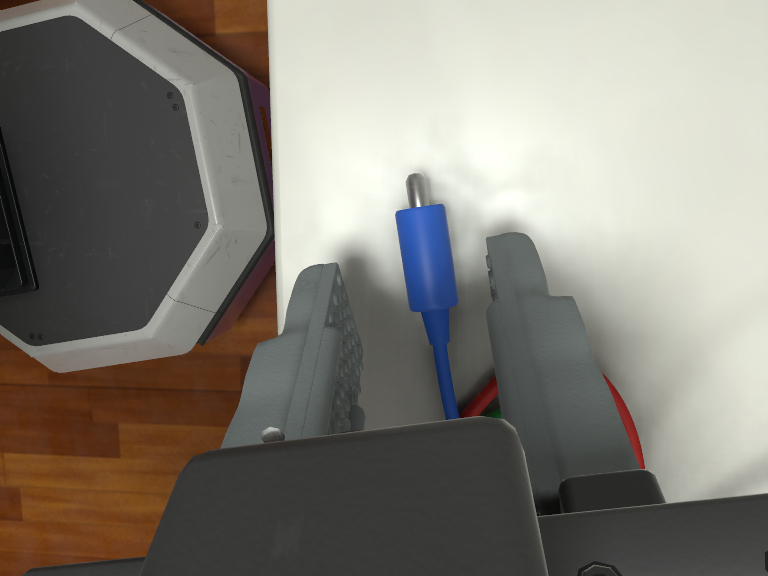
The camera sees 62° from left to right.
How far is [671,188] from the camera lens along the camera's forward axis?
0.171m

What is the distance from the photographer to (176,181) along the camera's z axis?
781 millimetres

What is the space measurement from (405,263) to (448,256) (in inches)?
0.46

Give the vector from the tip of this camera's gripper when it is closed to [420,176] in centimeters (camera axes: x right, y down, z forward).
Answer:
(0.1, -3.2, 1.3)

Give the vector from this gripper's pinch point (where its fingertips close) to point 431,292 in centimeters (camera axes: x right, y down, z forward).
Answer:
(0.4, -0.1, 1.1)

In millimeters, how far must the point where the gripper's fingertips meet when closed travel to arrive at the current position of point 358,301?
33

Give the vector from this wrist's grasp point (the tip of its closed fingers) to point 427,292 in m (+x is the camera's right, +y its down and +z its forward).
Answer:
(0.002, -0.001, 0.011)

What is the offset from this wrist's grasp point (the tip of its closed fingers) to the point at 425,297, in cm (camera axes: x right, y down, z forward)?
(0.2, 0.0, 1.2)

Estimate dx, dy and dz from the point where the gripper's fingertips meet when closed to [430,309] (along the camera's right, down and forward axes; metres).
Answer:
(0.003, 0.004, 0.012)

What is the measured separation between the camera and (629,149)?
0.562 ft

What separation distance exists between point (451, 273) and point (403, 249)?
0.048ft

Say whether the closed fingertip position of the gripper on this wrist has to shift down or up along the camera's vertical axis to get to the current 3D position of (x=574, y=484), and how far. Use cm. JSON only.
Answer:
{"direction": "down", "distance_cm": 2.4}

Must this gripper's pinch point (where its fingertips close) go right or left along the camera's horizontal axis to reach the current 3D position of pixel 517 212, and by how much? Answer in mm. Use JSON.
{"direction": "right", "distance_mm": 28}

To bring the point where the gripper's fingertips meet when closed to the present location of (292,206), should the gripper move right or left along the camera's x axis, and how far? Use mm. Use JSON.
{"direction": "left", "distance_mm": 36}

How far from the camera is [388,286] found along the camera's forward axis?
0.185m

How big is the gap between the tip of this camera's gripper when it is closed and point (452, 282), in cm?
1.7

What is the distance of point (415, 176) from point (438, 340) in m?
0.045

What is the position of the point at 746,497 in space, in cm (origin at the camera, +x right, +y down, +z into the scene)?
(3.9, 2.2, 6.7)

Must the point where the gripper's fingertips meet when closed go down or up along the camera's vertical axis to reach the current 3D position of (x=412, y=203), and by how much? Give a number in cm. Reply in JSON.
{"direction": "up", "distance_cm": 2.5}

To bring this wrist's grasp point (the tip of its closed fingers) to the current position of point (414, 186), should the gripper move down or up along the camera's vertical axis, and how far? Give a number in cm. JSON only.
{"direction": "up", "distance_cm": 2.9}
